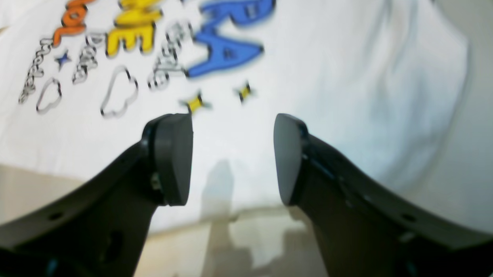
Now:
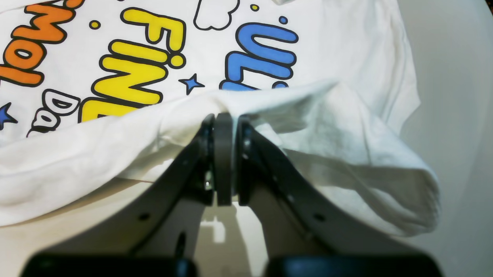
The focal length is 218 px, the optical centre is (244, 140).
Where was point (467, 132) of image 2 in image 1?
out of view
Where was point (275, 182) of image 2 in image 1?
on the gripper
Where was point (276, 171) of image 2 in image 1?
on the gripper
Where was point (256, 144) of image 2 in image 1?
on the gripper
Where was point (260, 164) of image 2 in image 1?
on the gripper
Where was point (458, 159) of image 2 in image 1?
out of view
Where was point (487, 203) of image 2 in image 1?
out of view
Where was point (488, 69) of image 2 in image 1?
out of view
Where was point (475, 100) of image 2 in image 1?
out of view
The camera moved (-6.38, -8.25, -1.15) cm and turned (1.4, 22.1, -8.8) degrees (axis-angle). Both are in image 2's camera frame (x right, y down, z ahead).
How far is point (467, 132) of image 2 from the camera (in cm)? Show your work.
In image 1: out of view, so can't triangulate
Depth ≈ 24.7 cm
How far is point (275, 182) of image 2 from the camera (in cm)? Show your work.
In image 1: it moves with the camera, so can't triangulate
Depth ≈ 7.4 cm
